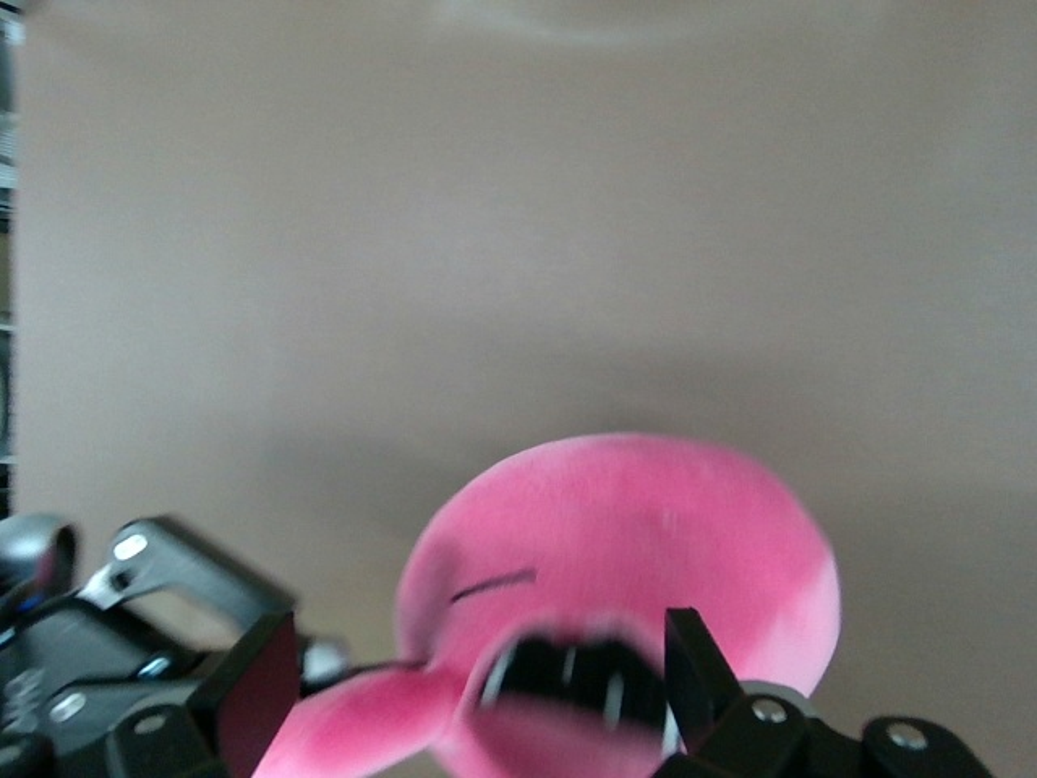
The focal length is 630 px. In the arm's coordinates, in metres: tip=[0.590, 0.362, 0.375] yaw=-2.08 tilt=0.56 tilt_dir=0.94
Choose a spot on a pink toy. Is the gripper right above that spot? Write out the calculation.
Pink toy: at (541, 582)
Where the gripper would land: (555, 574)
Gap right in the picture ≈ -0.004 m
Gap up in the picture ≈ -0.002 m
Picture right, in the arm's axes = (cos(yaw), sin(yaw)) = (cos(-2.08), sin(-2.08)) = (-0.487, -0.873)
Picture up, in the arm's axes = (-sin(yaw), cos(yaw)) = (0.873, -0.487)
Move = gap right × picture right + gap up × picture up = -0.004 × (-0.487, -0.873) + (-0.002) × (0.873, -0.487) = (0.000, 0.004) m
Target = tip + move = (0.590, 0.362) + (0.000, 0.004) = (0.590, 0.366) m
Length of the move = √(0.000² + 0.004²) = 0.004 m
Lined up (within 0.02 m)? 0.004 < 0.02, so yes
